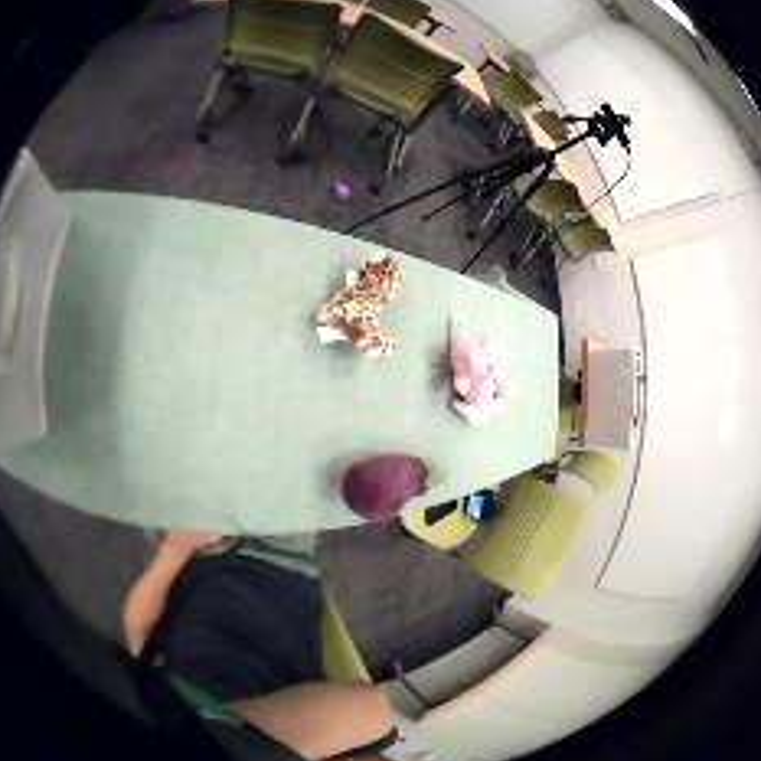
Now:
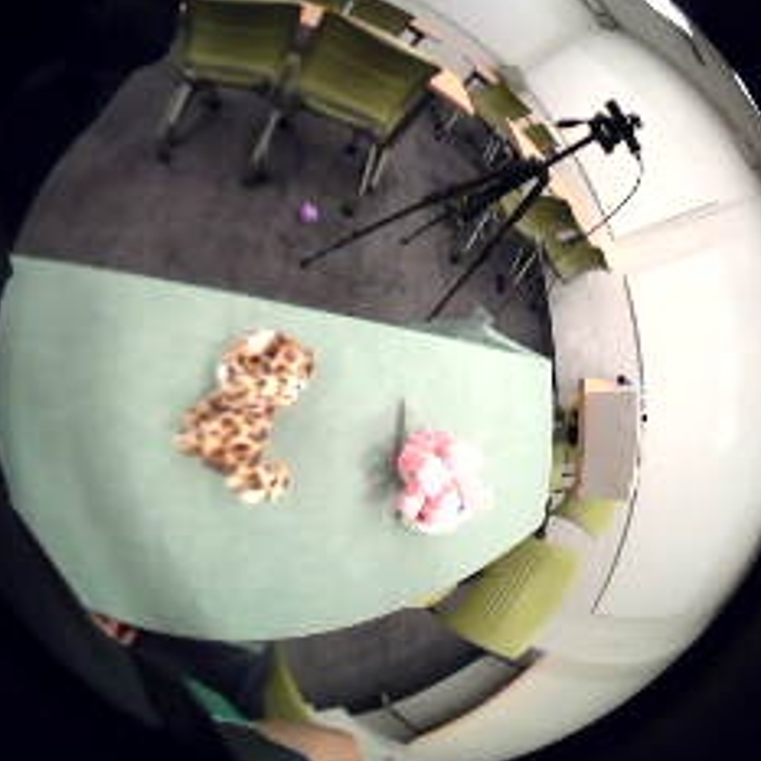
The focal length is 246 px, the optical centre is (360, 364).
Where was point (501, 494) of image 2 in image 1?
[519, 411]
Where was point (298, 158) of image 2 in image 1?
[326, 140]
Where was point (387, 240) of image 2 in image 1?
[411, 216]
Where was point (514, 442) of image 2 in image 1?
[527, 370]
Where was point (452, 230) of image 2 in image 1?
[468, 209]
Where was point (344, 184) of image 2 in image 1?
[370, 165]
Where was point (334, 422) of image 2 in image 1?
[410, 324]
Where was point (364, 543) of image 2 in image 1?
[427, 420]
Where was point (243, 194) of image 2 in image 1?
[280, 172]
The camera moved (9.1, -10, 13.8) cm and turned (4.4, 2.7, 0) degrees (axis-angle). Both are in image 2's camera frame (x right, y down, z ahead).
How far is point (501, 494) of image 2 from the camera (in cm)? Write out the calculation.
Same point in image 1: (519, 411)
Lens distortion: too large to triangulate
Depth by eye ~ 40.7 cm
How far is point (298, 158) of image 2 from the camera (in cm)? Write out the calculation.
Same point in image 1: (326, 140)
Lens distortion: too large to triangulate
Depth by eye ~ 110.1 cm
